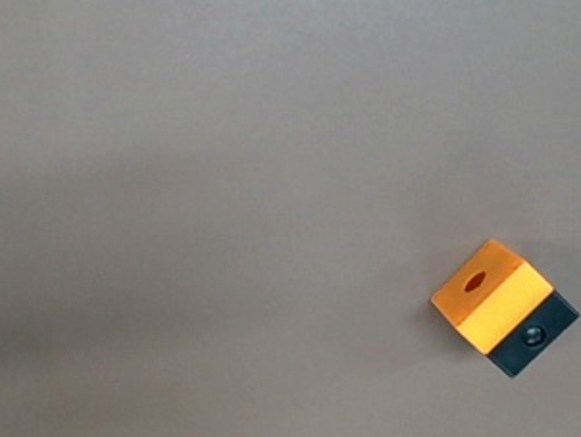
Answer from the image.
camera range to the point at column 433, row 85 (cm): 60
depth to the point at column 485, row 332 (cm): 57
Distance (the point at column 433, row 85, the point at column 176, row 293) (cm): 26
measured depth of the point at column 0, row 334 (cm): 61
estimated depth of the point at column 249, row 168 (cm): 60
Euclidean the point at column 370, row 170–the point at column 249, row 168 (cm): 10
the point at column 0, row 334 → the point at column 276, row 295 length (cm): 24
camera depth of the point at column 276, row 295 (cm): 63
